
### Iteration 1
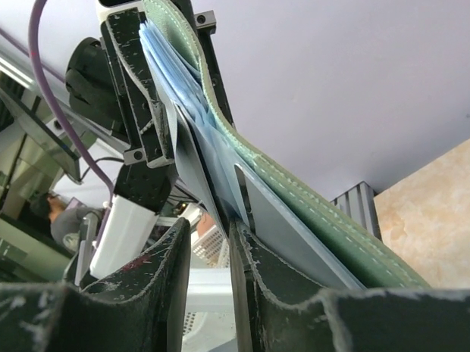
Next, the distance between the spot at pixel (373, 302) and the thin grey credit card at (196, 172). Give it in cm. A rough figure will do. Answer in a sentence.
That's roughly 10 centimetres.

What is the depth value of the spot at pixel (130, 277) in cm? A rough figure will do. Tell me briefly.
Depth: 8 centimetres.

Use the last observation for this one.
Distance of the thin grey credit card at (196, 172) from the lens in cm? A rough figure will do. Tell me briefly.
Somewhere near 13 centimetres.


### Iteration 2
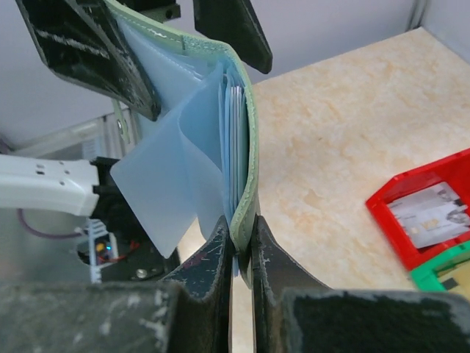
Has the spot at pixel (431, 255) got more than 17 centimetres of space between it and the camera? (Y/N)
Y


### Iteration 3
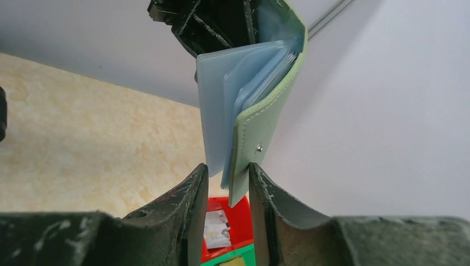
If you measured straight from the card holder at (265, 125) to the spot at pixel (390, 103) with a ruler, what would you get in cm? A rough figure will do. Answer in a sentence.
They're about 69 centimetres apart.

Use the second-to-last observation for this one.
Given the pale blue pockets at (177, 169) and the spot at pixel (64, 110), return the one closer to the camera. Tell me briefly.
Closer: the pale blue pockets at (177, 169)

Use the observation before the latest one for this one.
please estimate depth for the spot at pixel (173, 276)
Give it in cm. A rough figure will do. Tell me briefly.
Close to 8 centimetres.


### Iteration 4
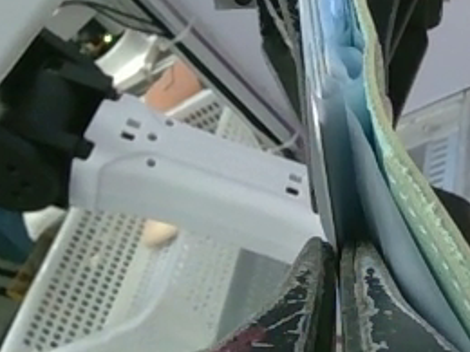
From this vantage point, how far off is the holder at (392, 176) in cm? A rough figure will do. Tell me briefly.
About 12 centimetres.

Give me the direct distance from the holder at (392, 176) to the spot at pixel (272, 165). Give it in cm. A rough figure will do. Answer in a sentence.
It comes to 38 centimetres.

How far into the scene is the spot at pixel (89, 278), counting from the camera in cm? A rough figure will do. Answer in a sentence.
That's 98 centimetres.


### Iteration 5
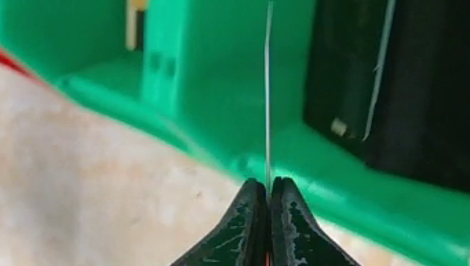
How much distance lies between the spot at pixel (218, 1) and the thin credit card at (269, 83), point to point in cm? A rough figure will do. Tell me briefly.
Roughly 5 centimetres.

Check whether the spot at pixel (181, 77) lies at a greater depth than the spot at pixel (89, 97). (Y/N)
N

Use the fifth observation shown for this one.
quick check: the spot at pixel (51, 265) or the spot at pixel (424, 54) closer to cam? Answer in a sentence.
That would be the spot at pixel (424, 54).

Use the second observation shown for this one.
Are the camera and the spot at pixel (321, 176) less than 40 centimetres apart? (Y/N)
N

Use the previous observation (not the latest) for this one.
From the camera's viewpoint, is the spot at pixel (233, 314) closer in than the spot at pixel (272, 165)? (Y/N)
N

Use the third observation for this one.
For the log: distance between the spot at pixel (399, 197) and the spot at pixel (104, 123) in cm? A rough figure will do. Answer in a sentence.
I get 77 centimetres.

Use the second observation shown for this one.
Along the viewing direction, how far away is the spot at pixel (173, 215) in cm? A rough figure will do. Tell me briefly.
Approximately 18 centimetres.

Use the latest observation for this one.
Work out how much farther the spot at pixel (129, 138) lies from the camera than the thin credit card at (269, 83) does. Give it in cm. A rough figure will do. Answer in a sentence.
The spot at pixel (129, 138) is 12 centimetres farther back.

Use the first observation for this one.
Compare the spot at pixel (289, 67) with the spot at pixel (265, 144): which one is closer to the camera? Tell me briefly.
The spot at pixel (289, 67).

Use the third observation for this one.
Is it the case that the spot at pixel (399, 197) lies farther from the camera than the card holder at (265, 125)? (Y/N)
Y

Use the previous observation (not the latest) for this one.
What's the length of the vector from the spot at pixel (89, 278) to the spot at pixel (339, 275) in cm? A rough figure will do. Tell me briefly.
Looks like 88 centimetres.

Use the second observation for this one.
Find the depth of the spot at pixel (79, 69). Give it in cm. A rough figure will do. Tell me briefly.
Depth: 18 centimetres.

